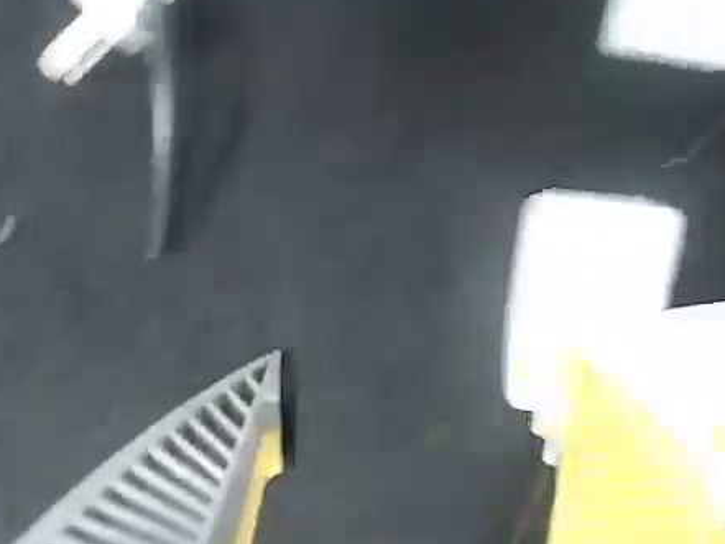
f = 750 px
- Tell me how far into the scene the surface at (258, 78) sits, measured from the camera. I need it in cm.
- It's roughly 17.7 centimeters from the lens.
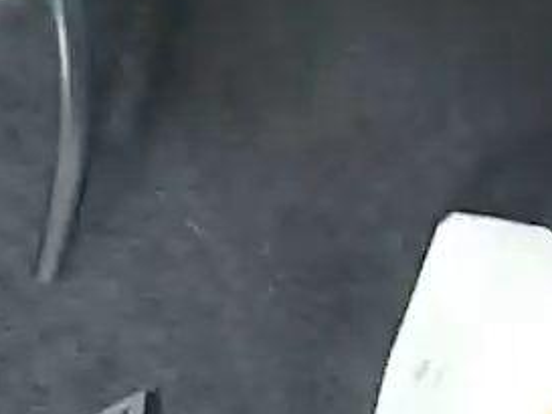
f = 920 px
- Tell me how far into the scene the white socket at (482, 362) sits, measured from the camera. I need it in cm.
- It's roughly 13.5 centimeters from the lens.
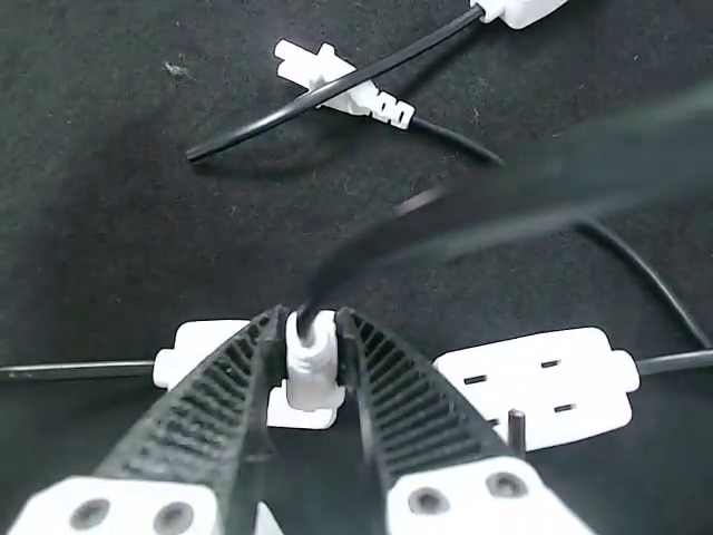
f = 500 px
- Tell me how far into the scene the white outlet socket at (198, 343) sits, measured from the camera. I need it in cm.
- It's roughly 15.2 centimeters from the lens.
